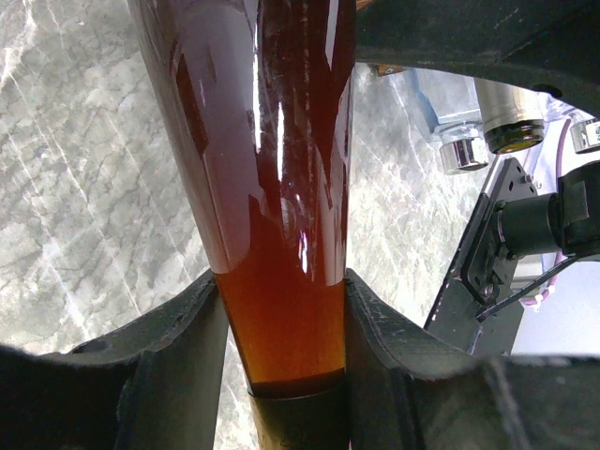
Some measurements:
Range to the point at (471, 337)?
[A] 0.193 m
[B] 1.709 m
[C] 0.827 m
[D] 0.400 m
[D]
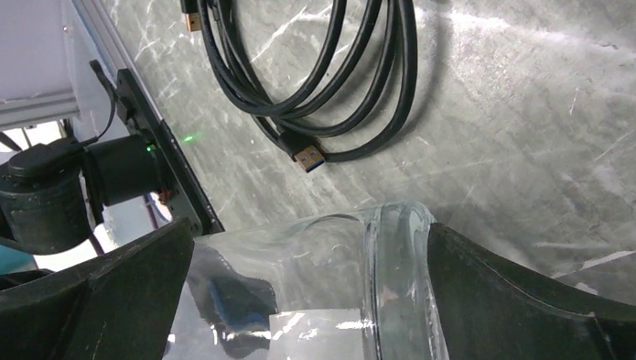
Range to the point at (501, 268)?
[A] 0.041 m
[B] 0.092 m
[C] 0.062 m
[B]
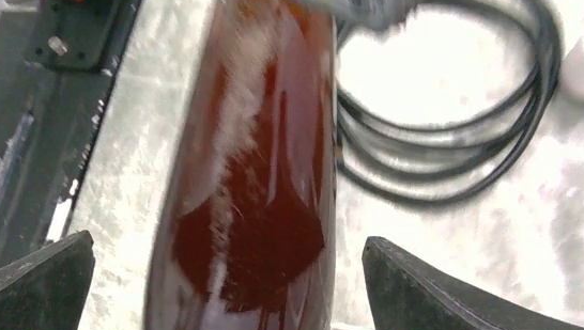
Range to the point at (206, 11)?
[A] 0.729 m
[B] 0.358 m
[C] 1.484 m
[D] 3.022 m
[B]
